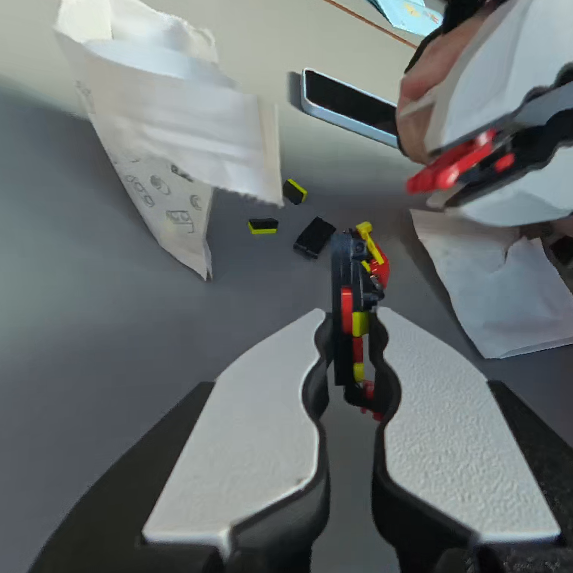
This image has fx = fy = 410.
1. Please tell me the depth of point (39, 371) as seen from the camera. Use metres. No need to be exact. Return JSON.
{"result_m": 0.18}
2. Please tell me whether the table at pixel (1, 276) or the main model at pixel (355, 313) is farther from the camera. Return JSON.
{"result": "table"}
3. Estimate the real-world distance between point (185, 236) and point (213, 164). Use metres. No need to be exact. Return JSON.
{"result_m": 0.11}
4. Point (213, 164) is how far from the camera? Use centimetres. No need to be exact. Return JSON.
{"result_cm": 12}
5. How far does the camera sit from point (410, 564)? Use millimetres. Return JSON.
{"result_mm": 150}
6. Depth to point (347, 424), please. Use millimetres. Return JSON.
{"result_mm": 191}
